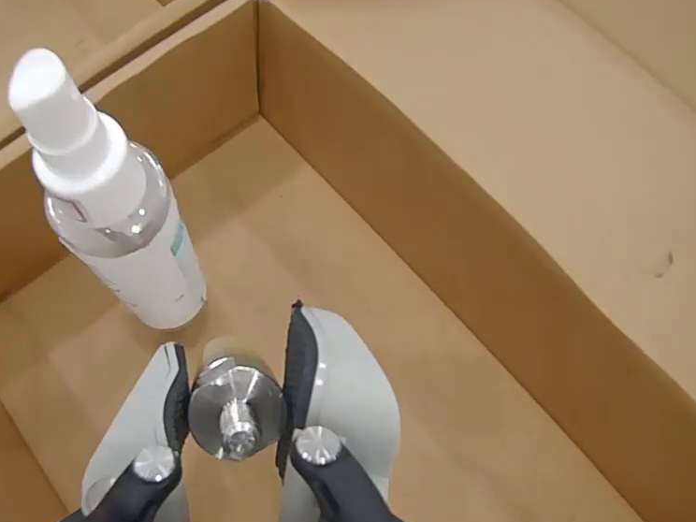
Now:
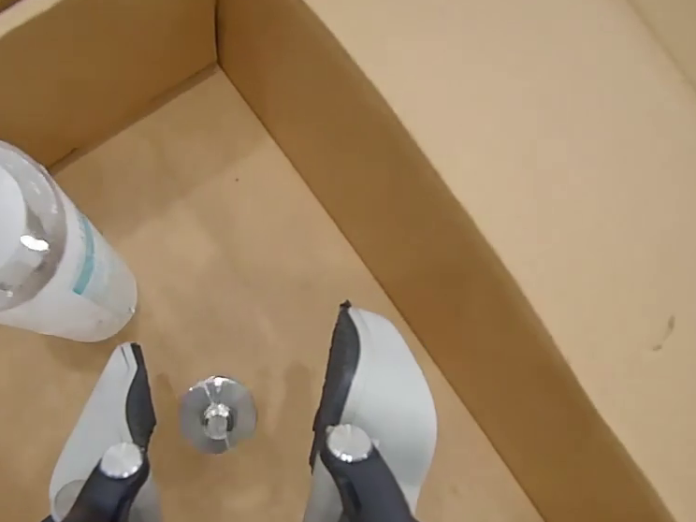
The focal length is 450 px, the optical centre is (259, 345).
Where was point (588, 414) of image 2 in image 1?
[602, 327]
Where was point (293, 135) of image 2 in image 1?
[324, 155]
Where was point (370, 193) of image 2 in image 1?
[391, 184]
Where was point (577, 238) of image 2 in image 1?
[567, 193]
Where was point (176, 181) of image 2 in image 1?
[232, 201]
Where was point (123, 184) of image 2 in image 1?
[191, 207]
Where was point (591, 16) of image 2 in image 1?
[561, 41]
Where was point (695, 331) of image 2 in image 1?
[694, 265]
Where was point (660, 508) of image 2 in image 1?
[685, 402]
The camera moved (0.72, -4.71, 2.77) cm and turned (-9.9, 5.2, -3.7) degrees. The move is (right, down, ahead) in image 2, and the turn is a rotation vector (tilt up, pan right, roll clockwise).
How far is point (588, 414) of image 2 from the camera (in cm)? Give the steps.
Same point in image 1: (602, 327)
Lens distortion: too large to triangulate
Estimated depth ≈ 13.3 cm
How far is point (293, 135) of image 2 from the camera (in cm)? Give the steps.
Same point in image 1: (324, 155)
Lens distortion: small
Without the rotation = (324, 155) rotated by (9.9, -5.2, 3.7) degrees = (303, 62)
Disparity in y = 62 - 135 = -73 px
Pixels from centre = 62 - 345 = -283 px
Depth = (focal length × move down - pixels from centre × move ahead) / disparity = (450 × (-4.71) - (-283) × 2.77) / (-73) = (-2119.5 - (-783.91)) / (-73) = -1335.59 / (-73) = 18.3 cm
